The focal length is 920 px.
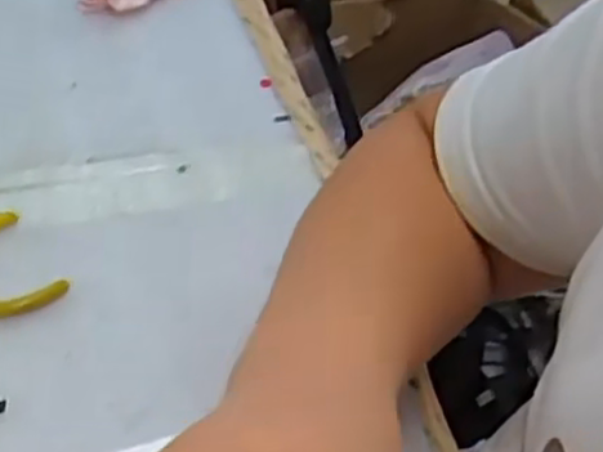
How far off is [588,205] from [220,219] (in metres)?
0.21

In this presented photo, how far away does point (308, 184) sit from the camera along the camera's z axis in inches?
20.59

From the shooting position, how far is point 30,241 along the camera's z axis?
47.0 centimetres

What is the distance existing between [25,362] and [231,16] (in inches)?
11.17

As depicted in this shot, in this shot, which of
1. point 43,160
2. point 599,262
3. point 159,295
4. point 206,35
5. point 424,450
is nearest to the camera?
point 599,262

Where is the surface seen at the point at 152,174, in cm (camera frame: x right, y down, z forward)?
(-8.3, -2.9, 51.2)

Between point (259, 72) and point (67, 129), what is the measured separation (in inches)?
4.96

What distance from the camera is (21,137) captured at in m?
0.52

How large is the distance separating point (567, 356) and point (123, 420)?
21.6cm

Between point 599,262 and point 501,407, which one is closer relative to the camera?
point 599,262

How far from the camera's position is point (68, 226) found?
480mm

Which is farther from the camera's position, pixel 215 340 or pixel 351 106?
pixel 351 106

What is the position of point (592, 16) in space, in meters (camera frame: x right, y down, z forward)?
(0.102, -0.074, 0.343)

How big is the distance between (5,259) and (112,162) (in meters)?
0.09

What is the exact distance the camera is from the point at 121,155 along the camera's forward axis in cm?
51.8

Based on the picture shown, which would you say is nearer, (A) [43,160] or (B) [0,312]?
(B) [0,312]

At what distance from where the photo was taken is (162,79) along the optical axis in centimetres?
55.8

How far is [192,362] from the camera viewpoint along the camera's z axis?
44.4 cm

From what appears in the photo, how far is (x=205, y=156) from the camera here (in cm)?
52.6

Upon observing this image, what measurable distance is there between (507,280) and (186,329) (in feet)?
0.51

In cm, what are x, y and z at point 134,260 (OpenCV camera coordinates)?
(-8.7, 1.8, 47.3)

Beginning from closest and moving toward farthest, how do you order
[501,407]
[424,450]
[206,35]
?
1. [424,450]
2. [206,35]
3. [501,407]

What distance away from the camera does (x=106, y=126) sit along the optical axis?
530 millimetres
